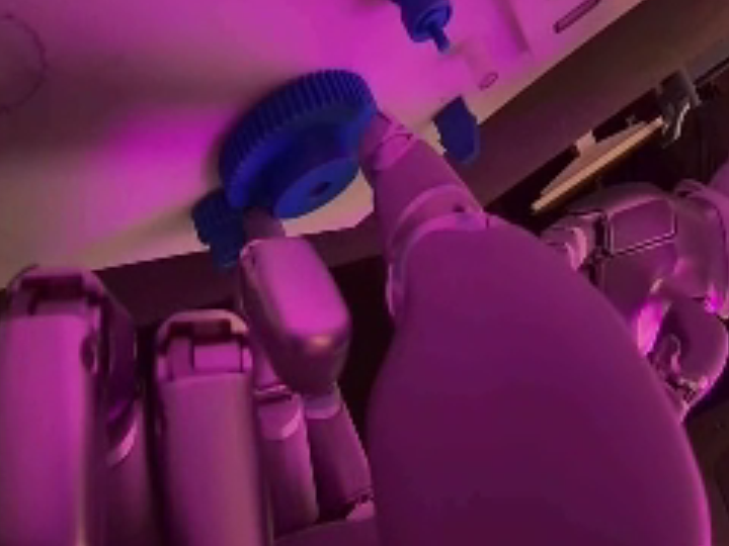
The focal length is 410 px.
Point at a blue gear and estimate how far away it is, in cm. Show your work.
Pixel: (296, 150)
Edges: (227, 183), (376, 109)
Apparent size = √((376 − 227)² + (183 − 109)²) = 166 px
True size ≈ 5.5 cm
Depth = focal length × true size ÷ apparent size = 410 × 5.5 ÷ 166 = 13.6 cm
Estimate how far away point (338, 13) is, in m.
0.11
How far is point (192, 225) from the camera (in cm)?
16.7
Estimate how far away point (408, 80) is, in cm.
16.5
